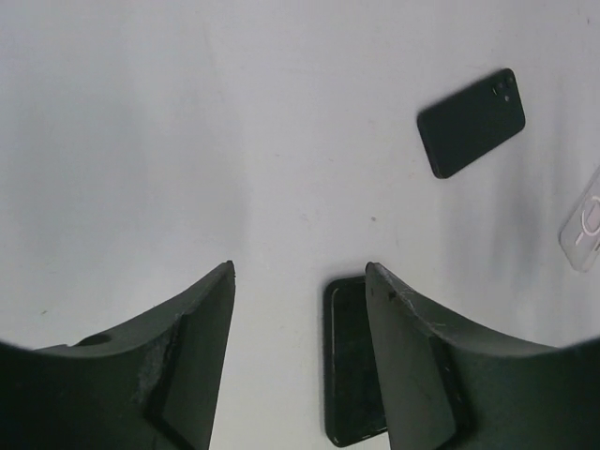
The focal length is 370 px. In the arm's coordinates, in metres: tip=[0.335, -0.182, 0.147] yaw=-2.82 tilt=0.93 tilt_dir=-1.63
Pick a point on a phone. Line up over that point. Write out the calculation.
Phone: pixel (465, 126)
Where the gripper would land: (220, 242)
Error right in the image: about 0.248 m
Error up in the image: about 0.104 m
Image right, in the arm's axes = (cos(yaw), sin(yaw)) = (cos(-2.82), sin(-2.82)) = (-0.949, -0.316)
Image up, in the arm's axes = (-sin(yaw), cos(yaw)) = (0.316, -0.949)
Move = error right * image right + error up * image up = 0.248 * (-0.949, -0.316) + 0.104 * (0.316, -0.949) = (-0.202, -0.177) m
New position = tip + move = (0.335, -0.182) + (-0.202, -0.177) = (0.133, -0.359) m
Length of the move = sqrt((-0.202)^2 + (-0.177)^2) = 0.269 m
Lined up before moving (within 0.02 m)? 0.269 >= 0.02, so no
